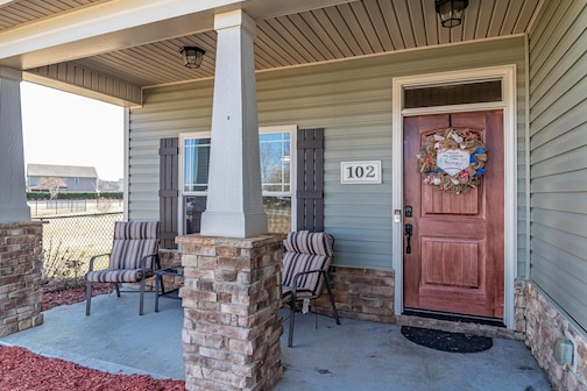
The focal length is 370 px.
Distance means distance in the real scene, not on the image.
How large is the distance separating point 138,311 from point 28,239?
4.21ft

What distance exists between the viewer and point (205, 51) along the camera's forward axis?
3796 mm

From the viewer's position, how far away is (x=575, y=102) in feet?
7.07

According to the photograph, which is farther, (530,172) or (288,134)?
(288,134)

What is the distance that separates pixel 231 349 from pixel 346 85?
288 centimetres

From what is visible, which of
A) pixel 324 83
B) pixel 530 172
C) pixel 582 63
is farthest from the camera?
pixel 324 83

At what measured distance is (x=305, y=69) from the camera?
162 inches

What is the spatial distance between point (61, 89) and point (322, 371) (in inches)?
170

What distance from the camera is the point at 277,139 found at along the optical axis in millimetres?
4247

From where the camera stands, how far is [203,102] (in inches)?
184

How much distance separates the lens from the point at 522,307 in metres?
3.21

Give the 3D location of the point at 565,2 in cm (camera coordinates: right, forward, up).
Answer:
(163, 236, 115)

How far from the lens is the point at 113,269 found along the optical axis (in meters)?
4.28

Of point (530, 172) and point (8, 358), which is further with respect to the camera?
point (530, 172)

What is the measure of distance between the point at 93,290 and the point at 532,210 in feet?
16.9

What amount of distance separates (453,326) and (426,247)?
0.75m

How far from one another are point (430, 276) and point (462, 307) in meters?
0.40

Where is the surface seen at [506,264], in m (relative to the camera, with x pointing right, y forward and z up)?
(1.89, 3.34, -0.62)

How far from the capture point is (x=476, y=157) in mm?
3419

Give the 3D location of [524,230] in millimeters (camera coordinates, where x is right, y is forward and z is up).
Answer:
(2002, 3288, -314)

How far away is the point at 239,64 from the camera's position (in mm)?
2342

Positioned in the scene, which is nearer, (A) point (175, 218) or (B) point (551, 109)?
(B) point (551, 109)

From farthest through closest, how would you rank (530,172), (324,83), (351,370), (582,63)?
(324,83) → (530,172) → (351,370) → (582,63)
